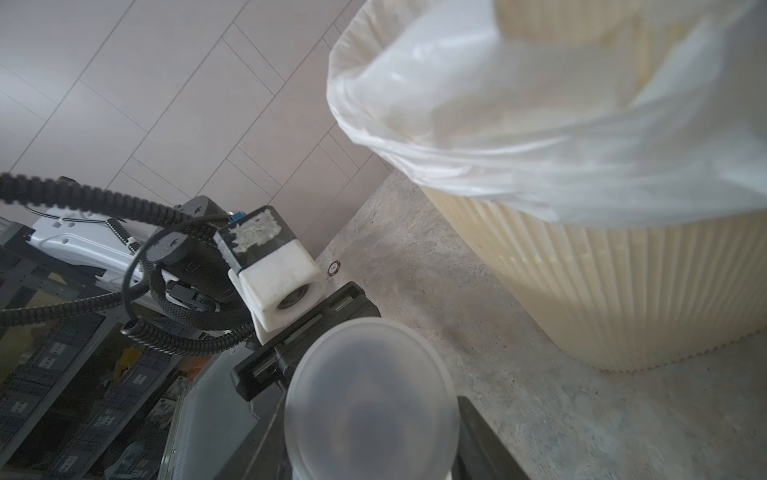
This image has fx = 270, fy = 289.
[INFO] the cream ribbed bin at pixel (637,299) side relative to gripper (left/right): Right
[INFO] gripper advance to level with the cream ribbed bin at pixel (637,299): 2 inches
